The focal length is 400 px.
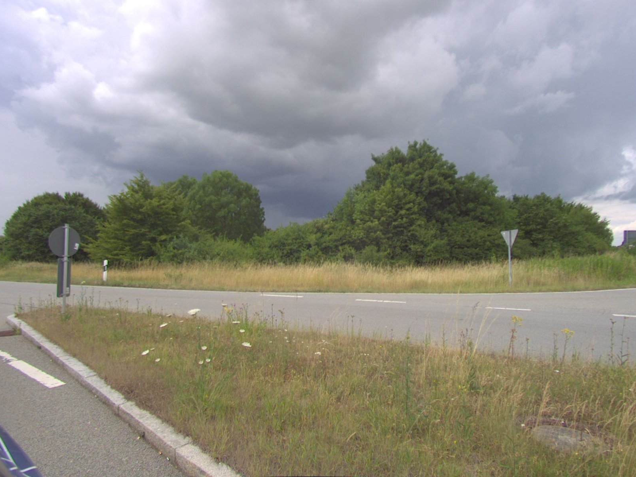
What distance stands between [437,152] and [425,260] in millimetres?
10135

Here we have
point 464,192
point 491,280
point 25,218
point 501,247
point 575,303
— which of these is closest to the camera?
point 575,303

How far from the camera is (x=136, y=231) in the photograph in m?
25.8

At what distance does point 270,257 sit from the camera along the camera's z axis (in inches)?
1038

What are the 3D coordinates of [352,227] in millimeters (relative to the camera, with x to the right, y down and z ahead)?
(2402, -725, 27815)

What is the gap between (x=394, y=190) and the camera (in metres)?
28.6

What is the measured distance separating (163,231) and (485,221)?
23682 mm

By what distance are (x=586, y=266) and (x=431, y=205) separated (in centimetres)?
1182

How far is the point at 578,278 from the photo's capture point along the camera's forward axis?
18.5 metres

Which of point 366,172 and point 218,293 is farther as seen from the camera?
point 366,172

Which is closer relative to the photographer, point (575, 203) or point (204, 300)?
point (204, 300)

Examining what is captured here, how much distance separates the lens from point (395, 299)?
11740mm

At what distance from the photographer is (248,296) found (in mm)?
12750

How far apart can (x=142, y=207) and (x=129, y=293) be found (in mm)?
13361

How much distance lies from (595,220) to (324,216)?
23420 mm

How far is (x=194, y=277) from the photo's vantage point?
1832cm

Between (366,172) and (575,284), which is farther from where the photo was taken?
(366,172)

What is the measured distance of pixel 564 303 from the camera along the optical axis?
421 inches

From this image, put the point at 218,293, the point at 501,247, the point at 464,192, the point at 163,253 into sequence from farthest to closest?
the point at 464,192 → the point at 501,247 → the point at 163,253 → the point at 218,293

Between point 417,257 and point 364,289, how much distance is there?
12.2 m

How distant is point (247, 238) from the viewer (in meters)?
32.4

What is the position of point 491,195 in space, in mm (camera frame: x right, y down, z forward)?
(13199, -3172, 30516)

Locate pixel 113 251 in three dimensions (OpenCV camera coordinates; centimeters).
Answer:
(-1360, 80, 2611)
